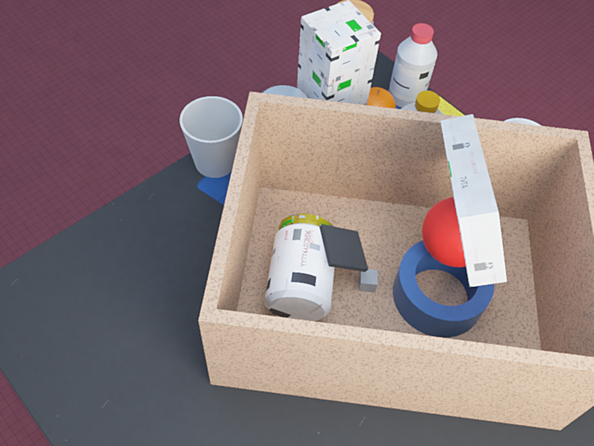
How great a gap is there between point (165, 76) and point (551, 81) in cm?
117.6

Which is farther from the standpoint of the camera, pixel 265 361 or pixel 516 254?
pixel 516 254

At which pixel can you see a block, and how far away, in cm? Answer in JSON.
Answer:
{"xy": [368, 281], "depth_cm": 78.7}

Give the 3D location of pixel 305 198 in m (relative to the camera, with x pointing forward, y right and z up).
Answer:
(0.880, 0.012, 0.034)

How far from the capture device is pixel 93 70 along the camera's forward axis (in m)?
1.891

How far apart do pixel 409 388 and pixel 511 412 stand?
0.403ft

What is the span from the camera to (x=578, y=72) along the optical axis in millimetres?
1984

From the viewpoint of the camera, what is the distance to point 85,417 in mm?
703

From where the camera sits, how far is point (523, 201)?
844 mm

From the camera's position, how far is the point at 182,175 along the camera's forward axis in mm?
897

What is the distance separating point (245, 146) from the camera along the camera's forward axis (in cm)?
70.9

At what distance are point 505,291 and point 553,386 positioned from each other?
208 mm

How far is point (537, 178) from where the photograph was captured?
2.633 ft

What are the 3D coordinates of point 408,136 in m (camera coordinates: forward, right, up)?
(0.768, 0.135, 0.104)

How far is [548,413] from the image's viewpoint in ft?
2.234

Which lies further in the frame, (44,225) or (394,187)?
(44,225)

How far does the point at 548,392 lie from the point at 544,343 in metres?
0.138

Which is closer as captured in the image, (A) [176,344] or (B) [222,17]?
(A) [176,344]
